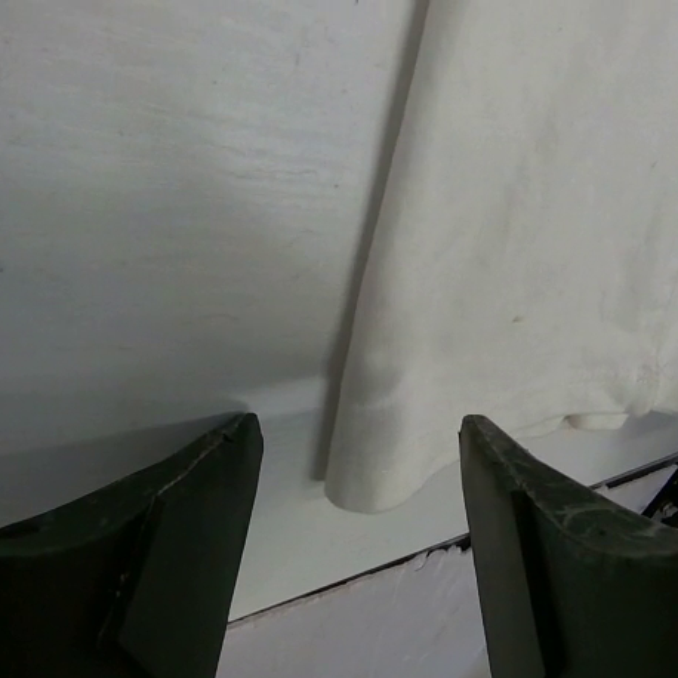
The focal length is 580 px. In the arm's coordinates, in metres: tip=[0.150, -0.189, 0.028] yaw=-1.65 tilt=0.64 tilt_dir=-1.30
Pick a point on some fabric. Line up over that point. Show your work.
Fabric: pixel (613, 176)
Where the gripper would land: (327, 396)
Offset right in the picture ≈ 0.096 m
Offset up in the picture ≈ 0.043 m
Picture right, in the arm's axes = (cos(yaw), sin(yaw)) = (cos(-1.65), sin(-1.65)) = (-0.079, -0.997)
Picture up, in the arm's axes = (-sin(yaw), cos(yaw)) = (0.997, -0.079)
Move = offset right × picture right + offset up × picture up = 0.096 × (-0.079, -0.997) + 0.043 × (0.997, -0.079) = (0.035, -0.099) m
Goal = tip + move = (0.150, -0.189) + (0.035, -0.099) = (0.185, -0.288) m
Length of the move = √(0.035² + (-0.099)²) = 0.105 m
Lined up to begin with (within 0.02 m)? 0.105 ≥ 0.02, so no
